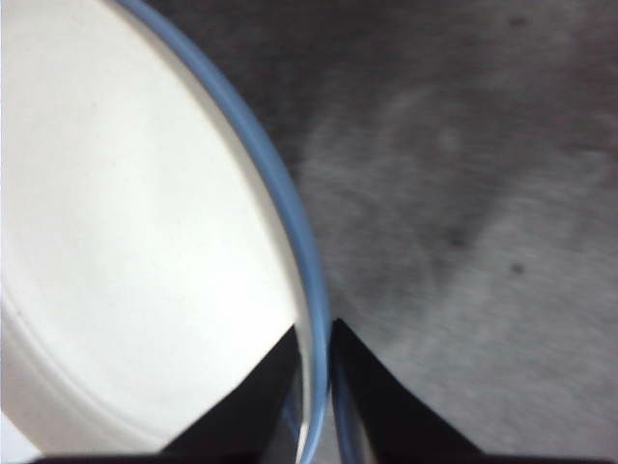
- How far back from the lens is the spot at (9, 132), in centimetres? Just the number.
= 17.0
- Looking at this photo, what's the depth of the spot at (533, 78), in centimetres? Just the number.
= 14.8
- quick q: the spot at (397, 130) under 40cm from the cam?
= Yep.
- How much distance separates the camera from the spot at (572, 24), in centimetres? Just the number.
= 13.9
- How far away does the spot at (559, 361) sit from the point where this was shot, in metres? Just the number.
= 0.172
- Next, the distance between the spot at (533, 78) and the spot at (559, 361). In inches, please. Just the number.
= 4.2
